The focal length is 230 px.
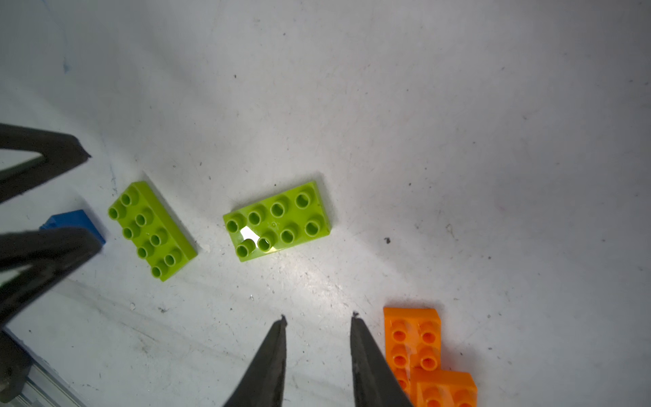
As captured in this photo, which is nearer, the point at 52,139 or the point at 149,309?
the point at 52,139

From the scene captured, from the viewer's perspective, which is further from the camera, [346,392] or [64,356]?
[64,356]

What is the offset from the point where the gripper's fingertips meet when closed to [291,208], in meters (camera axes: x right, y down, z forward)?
(-0.018, -0.048, 0.043)

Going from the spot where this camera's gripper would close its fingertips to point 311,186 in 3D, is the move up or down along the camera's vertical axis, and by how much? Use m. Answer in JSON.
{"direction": "up", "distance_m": 0.060}

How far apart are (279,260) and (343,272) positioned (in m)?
0.044

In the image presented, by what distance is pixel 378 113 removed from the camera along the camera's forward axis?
0.128 metres

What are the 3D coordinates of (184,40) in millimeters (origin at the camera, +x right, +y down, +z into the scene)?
(-84, -94, 141)

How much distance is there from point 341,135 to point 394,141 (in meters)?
0.030

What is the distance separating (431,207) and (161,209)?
0.593ft

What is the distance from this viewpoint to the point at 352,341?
96 millimetres

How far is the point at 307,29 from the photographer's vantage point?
0.127 meters

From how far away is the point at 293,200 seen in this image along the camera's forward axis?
0.449ft

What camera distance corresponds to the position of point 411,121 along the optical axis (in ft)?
0.413

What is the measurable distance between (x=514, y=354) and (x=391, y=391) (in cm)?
13.1

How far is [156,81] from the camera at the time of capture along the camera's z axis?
0.149 m

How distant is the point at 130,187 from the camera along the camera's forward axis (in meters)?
0.157

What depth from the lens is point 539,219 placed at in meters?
0.123

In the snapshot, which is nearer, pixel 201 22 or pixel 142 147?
pixel 201 22

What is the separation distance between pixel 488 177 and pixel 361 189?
2.68 inches

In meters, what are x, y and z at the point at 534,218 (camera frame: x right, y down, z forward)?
(0.116, 0.008, 0.123)

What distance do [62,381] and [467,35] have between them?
42.2 centimetres

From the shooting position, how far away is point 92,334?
0.670 ft

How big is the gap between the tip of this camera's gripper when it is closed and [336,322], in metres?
0.067

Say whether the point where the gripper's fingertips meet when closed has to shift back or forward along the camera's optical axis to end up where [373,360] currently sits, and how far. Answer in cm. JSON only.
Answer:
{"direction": "back", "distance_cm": 2.4}

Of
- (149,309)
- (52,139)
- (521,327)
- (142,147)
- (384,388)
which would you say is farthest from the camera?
(149,309)

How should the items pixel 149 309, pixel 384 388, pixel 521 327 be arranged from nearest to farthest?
1. pixel 384 388
2. pixel 521 327
3. pixel 149 309

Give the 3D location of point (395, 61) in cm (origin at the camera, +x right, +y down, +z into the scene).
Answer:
(4.1, -7.1, 12.2)
